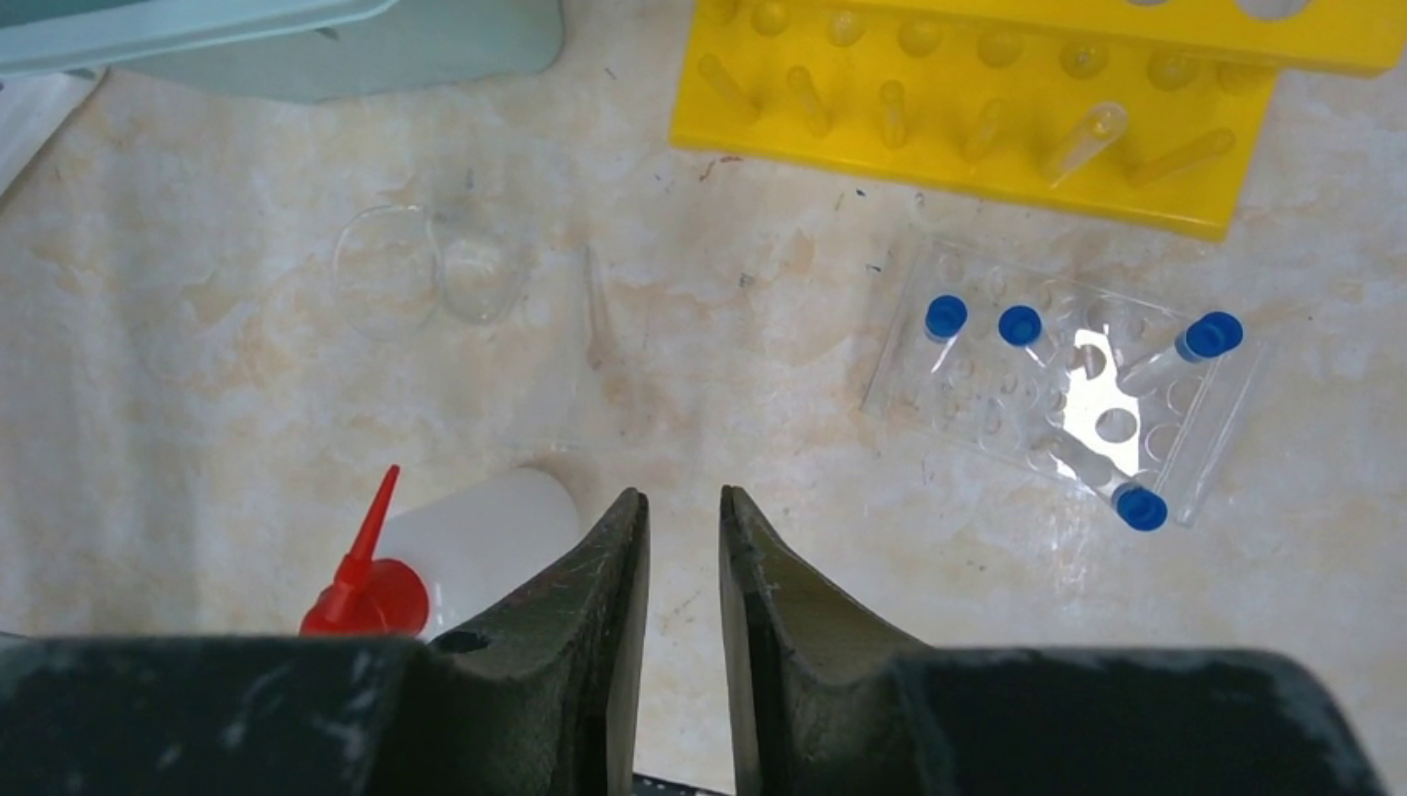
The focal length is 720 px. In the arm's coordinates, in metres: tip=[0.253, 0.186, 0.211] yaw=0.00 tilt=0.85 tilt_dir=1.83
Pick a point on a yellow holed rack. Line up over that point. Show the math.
Yellow holed rack: pixel (1097, 123)
Going straight down, the gripper lands at: (809, 422)
Gap right in the picture: about 0.099 m
Gap up in the picture: about 0.101 m
Picture right, in the arm's axes = (cos(yaw), sin(yaw)) = (cos(0.00), sin(0.00)) = (1.000, 0.000)
Picture up, in the arm's axes = (-sin(yaw), cos(yaw)) = (0.000, 1.000)
Move = gap right * picture right + gap up * picture up = 0.099 * (1.000, 0.000) + 0.101 * (0.000, 1.000) = (0.099, 0.101) m
New position = tip + move = (0.253, 0.186) + (0.099, 0.101) = (0.352, 0.287) m
Length of the move = sqrt(0.099^2 + 0.101^2) = 0.141 m
Lined up before the move (within 0.02 m)? 0.141 >= 0.02, so no
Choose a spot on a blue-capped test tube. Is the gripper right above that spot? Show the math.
Blue-capped test tube: pixel (1208, 339)
Going straight down, the gripper lands at: (809, 422)
Gap right in the picture: about 0.134 m
Gap up in the picture: about 0.036 m
Picture right, in the arm's axes = (cos(yaw), sin(yaw)) = (cos(0.00), sin(0.00)) = (1.000, 0.000)
Picture up, in the arm's axes = (-sin(yaw), cos(yaw)) = (0.000, 1.000)
Move = gap right * picture right + gap up * picture up = 0.134 * (1.000, 0.000) + 0.036 * (0.000, 1.000) = (0.134, 0.036) m
New position = tip + move = (0.253, 0.186) + (0.134, 0.036) = (0.387, 0.222) m
Length of the move = sqrt(0.134^2 + 0.036^2) = 0.139 m
Lined up (within 0.02 m)? 0.139 >= 0.02, so no
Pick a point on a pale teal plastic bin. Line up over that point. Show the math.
Pale teal plastic bin: pixel (301, 50)
Going straight down, the gripper lands at: (809, 422)
Gap right in the picture: about -0.175 m
Gap up in the picture: about 0.145 m
Picture right, in the arm's axes = (cos(yaw), sin(yaw)) = (cos(0.00), sin(0.00)) = (1.000, 0.000)
Picture up, in the arm's axes = (-sin(yaw), cos(yaw)) = (0.000, 1.000)
Move = gap right * picture right + gap up * picture up = -0.175 * (1.000, 0.000) + 0.145 * (0.000, 1.000) = (-0.175, 0.145) m
New position = tip + move = (0.253, 0.186) + (-0.175, 0.145) = (0.078, 0.331) m
Length of the move = sqrt((-0.175)^2 + 0.145^2) = 0.227 m
Lined up before the move (within 0.02 m)? 0.227 >= 0.02, so no
